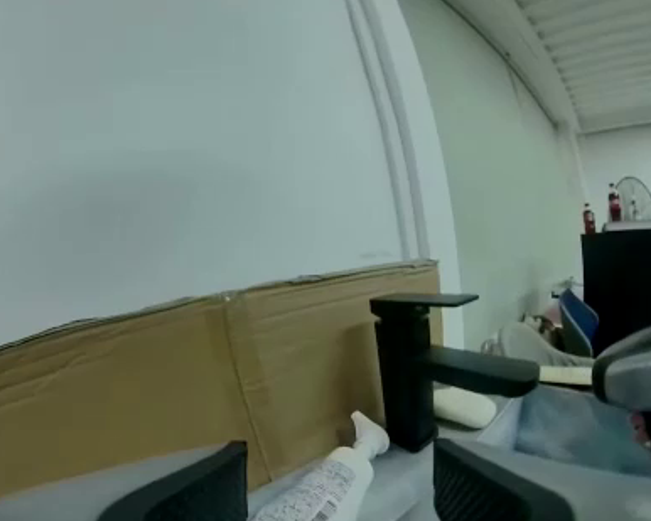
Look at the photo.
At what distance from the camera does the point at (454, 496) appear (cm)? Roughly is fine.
5 cm
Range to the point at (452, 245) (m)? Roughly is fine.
0.42 m
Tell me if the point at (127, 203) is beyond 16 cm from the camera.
yes
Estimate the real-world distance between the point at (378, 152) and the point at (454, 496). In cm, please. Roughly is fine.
42 cm
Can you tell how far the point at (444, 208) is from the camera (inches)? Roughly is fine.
17 in
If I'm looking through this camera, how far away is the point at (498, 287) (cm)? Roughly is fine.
102 cm
